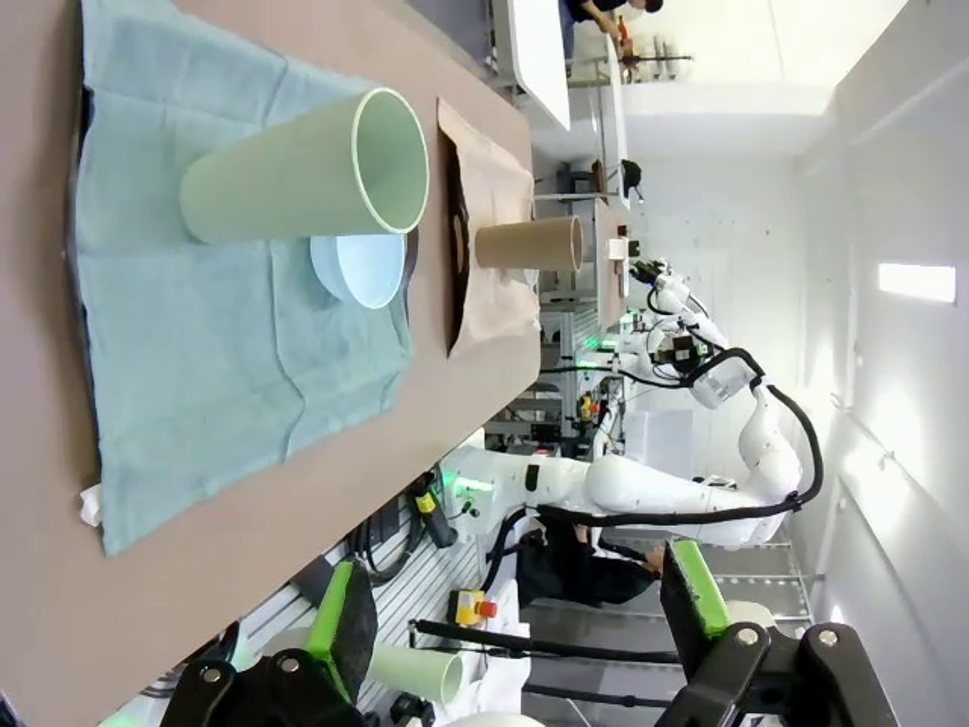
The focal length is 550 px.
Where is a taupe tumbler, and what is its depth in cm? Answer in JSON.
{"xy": [542, 243], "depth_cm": 79.4}
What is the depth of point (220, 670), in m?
0.08
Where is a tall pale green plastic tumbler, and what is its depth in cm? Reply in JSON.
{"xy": [341, 170], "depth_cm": 26.0}
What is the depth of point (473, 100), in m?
0.84
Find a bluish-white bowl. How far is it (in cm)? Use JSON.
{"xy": [358, 265], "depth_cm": 45.7}
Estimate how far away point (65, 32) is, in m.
0.21
